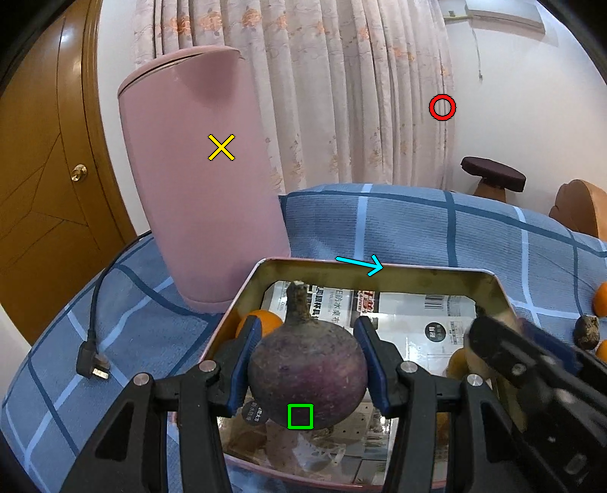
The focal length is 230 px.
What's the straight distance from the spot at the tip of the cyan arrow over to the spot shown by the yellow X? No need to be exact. ~15 cm
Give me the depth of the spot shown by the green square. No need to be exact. It's about 7 cm away.
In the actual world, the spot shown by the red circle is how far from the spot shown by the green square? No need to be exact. Close to 231 cm.
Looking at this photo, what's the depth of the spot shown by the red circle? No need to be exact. Its depth is about 144 cm.
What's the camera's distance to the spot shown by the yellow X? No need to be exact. Estimated at 15 cm.
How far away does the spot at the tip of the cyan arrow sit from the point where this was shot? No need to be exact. Around 18 cm.
